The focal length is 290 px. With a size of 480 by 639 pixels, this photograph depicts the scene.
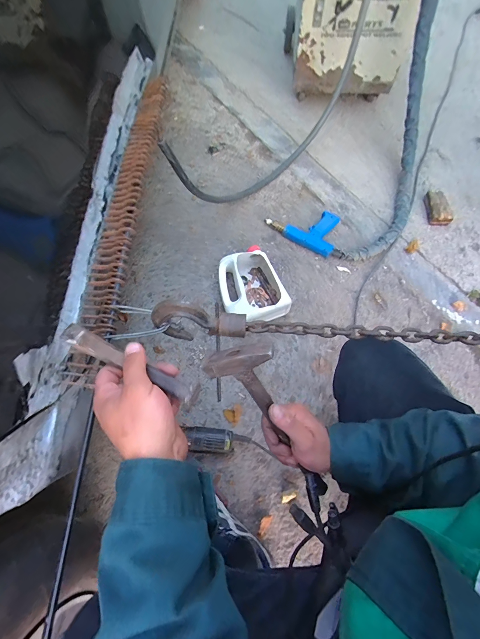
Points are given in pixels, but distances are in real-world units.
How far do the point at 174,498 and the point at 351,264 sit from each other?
880 mm

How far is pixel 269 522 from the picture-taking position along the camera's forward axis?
26.47 inches

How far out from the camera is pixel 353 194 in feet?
3.498

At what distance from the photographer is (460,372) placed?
32.16 inches

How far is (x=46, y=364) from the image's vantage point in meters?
0.345

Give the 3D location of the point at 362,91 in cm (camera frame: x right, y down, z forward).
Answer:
(49.1, -91.9, 117.4)

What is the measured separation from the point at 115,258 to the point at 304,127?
44.60 inches

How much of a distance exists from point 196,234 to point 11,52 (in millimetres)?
1269

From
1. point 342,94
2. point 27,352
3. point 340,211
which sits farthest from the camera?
point 342,94

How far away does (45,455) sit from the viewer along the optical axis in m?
0.338

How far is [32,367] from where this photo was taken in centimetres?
32.3

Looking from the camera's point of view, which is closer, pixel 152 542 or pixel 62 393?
pixel 152 542

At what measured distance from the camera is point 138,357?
0.306m

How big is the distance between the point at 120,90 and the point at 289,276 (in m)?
0.625

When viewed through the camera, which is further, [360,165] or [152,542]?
[360,165]

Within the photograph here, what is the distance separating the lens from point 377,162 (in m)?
1.124

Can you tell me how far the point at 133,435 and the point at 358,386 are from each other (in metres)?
0.423

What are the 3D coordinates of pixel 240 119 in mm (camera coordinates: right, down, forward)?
(4, -863, 1256)

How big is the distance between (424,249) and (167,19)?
4.545 ft

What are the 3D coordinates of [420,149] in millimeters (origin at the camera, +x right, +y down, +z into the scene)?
(673, -635, 1088)

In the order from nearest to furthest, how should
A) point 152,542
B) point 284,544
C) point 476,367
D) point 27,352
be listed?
point 152,542
point 27,352
point 284,544
point 476,367

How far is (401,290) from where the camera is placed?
35.96 inches

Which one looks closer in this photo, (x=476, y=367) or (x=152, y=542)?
(x=152, y=542)
